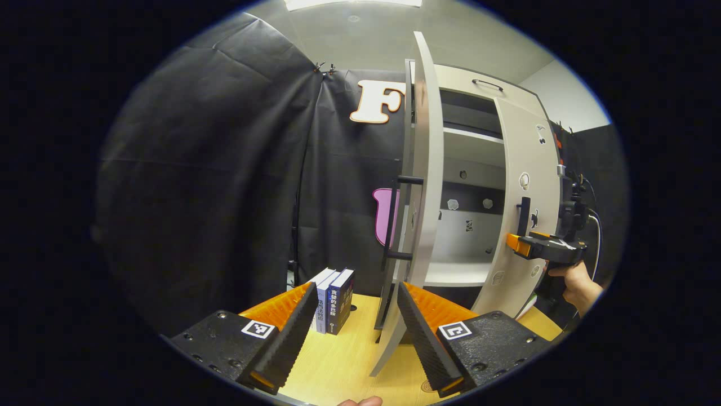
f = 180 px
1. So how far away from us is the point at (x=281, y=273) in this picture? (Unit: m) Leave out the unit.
0.651
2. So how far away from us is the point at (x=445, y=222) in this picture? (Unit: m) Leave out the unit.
0.631
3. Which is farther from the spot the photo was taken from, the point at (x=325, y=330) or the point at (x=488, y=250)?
point at (x=488, y=250)
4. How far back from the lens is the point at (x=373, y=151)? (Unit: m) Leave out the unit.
0.718
